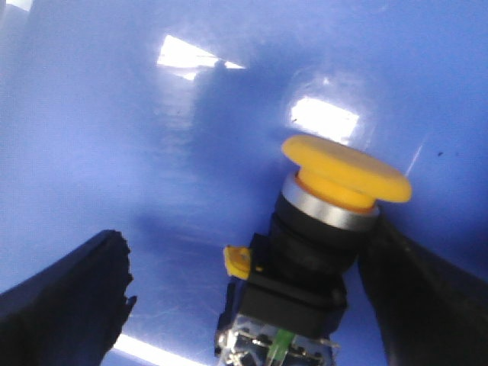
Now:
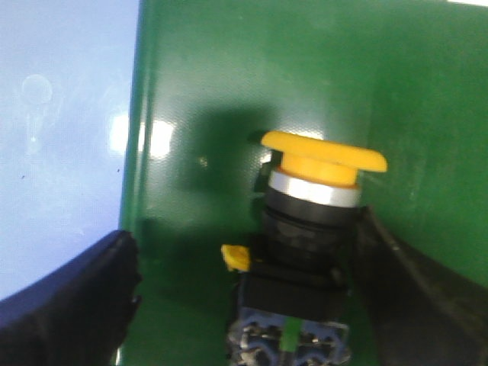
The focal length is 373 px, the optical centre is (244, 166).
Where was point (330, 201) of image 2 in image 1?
moved
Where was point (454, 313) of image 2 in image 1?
on the gripper
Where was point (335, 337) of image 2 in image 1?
moved
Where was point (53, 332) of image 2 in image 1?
on the gripper
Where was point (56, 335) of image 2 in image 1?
on the gripper
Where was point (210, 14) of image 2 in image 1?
out of view
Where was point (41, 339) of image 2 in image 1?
on the gripper
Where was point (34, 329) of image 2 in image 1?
on the gripper
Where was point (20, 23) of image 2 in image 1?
out of view
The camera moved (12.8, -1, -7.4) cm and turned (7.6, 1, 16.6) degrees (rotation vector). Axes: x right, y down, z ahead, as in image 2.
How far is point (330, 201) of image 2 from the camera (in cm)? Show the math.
Same point in image 1: it moved, so can't triangulate
Depth ≈ 11.0 cm
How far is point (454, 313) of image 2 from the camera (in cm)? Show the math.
Same point in image 1: it moves with the camera, so can't triangulate
Depth ≈ 6.8 cm
